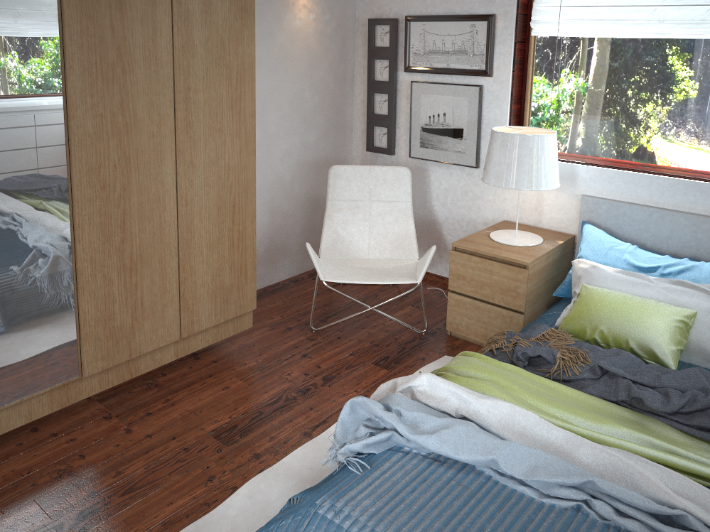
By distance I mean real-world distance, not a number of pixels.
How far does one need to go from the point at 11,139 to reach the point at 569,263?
2759mm

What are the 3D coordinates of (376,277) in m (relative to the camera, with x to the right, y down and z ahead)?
(0.11, 0.06, 3.36)

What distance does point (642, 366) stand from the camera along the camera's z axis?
2.31 metres

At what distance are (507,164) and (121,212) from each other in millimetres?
1824

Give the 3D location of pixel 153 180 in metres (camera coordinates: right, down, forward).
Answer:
(-0.82, -0.35, 2.49)

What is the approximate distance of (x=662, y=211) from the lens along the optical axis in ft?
10.2

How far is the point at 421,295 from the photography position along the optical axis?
11.6 feet

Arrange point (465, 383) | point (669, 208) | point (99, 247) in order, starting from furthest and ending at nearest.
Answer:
point (669, 208) → point (99, 247) → point (465, 383)

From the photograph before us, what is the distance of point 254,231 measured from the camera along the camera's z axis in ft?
9.83

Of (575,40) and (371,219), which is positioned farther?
(371,219)

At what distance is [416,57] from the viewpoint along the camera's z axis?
3.78m

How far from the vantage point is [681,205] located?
3076 millimetres

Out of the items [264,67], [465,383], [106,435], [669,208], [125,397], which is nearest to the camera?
[465,383]

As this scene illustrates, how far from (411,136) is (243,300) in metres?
1.62

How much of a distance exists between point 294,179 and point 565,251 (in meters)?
1.70

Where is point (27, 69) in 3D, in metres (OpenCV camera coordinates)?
(-1.11, -0.66, 2.02)

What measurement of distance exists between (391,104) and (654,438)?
2617 mm

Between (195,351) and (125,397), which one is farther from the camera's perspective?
(195,351)

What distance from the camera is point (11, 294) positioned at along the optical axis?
2.21 metres

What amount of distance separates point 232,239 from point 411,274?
3.29 feet

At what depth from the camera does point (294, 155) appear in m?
3.91

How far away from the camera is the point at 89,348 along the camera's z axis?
2.49m

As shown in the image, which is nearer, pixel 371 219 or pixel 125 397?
pixel 125 397
